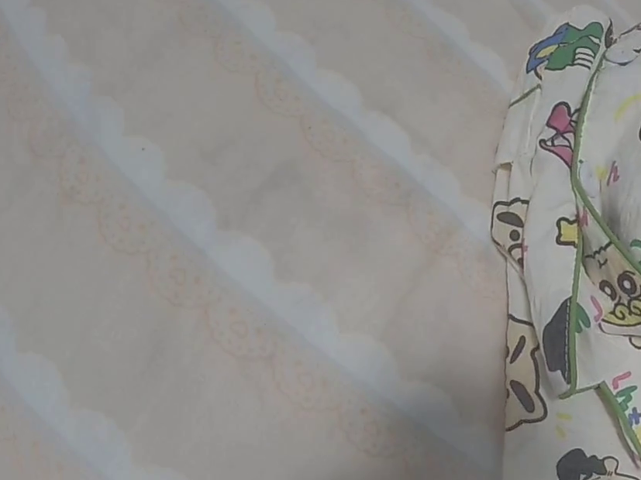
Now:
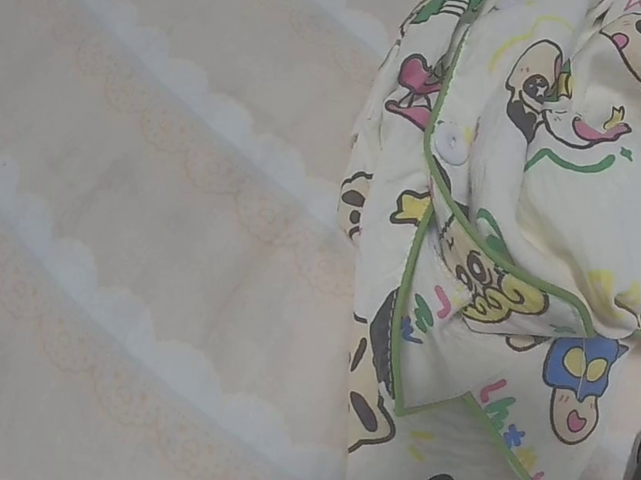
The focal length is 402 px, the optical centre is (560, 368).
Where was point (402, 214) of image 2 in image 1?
[563, 237]
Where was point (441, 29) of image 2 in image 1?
[577, 80]
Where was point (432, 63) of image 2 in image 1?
[573, 110]
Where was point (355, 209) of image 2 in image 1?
[514, 228]
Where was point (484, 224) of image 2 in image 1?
[639, 251]
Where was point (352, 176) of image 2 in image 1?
[509, 200]
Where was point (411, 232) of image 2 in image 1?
[573, 253]
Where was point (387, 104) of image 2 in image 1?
[540, 143]
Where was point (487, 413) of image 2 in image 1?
[616, 398]
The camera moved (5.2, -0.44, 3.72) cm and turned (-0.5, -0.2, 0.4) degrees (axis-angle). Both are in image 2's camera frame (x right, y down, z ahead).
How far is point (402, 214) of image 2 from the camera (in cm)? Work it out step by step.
Same point in image 1: (563, 237)
Lens distortion: too large to triangulate
Depth by eye ≈ 11.8 cm
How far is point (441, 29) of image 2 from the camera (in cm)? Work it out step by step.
Same point in image 1: (577, 80)
Lens distortion: too large to triangulate
Depth by eye ≈ 11.9 cm
